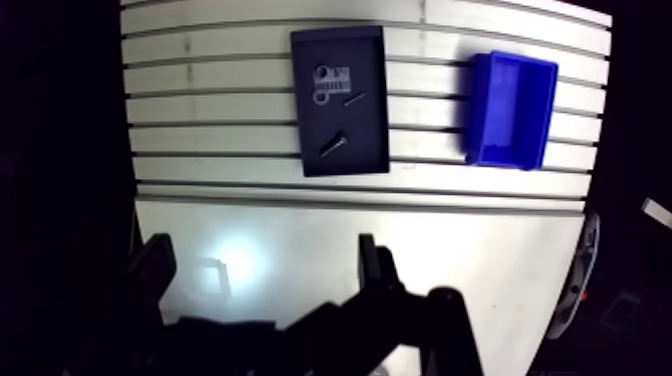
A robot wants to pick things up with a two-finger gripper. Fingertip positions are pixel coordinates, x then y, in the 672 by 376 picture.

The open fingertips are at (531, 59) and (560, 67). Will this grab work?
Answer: No

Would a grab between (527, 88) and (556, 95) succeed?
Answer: Yes

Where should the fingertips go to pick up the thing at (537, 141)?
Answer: [[464, 96], [497, 99]]

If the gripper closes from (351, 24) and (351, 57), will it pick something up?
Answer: Yes

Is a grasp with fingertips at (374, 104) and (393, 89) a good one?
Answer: No

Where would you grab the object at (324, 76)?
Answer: [[284, 67], [345, 67]]

